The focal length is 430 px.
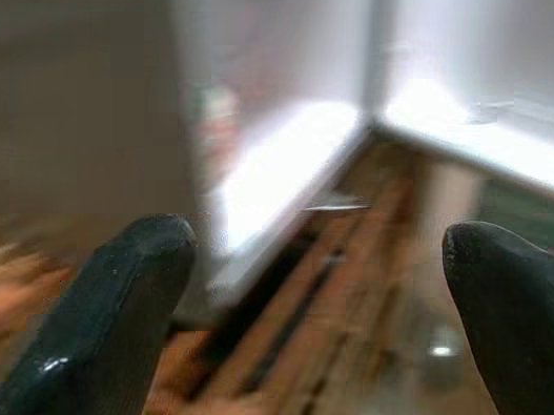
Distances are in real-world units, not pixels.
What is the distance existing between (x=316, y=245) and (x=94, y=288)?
38.3 centimetres

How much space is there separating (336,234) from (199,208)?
239 millimetres

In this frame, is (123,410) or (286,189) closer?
(123,410)

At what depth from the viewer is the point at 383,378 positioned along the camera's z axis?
0.67 m

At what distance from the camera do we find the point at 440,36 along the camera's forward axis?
0.44 m

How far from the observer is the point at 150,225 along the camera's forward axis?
8.7 centimetres

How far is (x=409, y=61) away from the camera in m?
0.47

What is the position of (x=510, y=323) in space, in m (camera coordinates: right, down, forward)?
(0.041, 0.020, 0.075)

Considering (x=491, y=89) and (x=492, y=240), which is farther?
(x=491, y=89)

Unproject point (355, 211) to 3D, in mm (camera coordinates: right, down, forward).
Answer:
(89, 5, 487)

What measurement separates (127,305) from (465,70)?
0.46 metres

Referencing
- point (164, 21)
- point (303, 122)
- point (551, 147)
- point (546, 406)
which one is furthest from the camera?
point (303, 122)

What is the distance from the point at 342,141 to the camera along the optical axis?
0.53 m

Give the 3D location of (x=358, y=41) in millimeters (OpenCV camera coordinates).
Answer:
(96, -195, 498)

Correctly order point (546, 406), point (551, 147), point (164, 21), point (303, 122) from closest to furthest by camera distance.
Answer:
point (546, 406), point (164, 21), point (551, 147), point (303, 122)

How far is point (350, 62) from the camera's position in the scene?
0.52m

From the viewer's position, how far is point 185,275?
0.319 feet

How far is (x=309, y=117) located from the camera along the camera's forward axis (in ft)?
1.88

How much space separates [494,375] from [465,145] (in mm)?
397

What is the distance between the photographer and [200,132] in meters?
0.23

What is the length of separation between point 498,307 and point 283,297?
0.32 m

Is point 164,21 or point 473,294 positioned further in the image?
point 164,21
